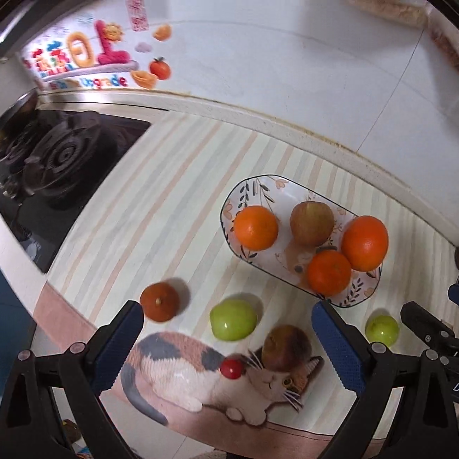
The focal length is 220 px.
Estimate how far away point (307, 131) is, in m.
0.364
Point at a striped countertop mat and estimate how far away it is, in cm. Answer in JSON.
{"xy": [161, 198], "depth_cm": 36.2}
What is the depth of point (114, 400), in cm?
24.1
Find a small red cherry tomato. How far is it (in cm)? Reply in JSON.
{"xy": [231, 369], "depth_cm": 24.6}
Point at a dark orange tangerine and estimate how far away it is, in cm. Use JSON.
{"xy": [159, 302], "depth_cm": 24.9}
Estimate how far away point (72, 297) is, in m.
0.299
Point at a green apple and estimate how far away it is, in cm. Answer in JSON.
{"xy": [233, 320], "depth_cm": 24.8}
